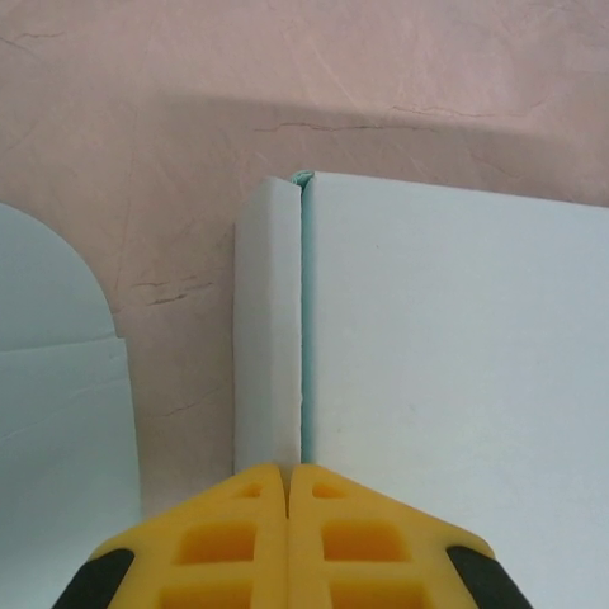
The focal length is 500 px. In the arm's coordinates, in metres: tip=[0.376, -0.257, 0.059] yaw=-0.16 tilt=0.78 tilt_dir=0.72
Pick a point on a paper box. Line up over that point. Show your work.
Paper box: at (481, 354)
Going straight down, the gripper lands at: (203, 461)
Gap right in the picture ≈ 0.063 m
Gap up in the picture ≈ 0.026 m
Picture right, in the arm's axes = (cos(yaw), sin(yaw)) = (cos(-0.16), sin(-0.16)) = (0.987, -0.159)
Picture up, in the arm's axes = (-sin(yaw), cos(yaw)) = (0.159, 0.987)
Move = gap right × picture right + gap up × picture up = 0.063 × (0.987, -0.159) + 0.026 × (0.159, 0.987) = (0.066, 0.016) m
Goal = tip + move = (0.376, -0.257) + (0.066, 0.016) = (0.442, -0.241) m
Distance to move = √(0.066² + 0.016²) = 0.068 m
Lined up before the move (within 0.02 m)? 0.068 ≥ 0.02, so no
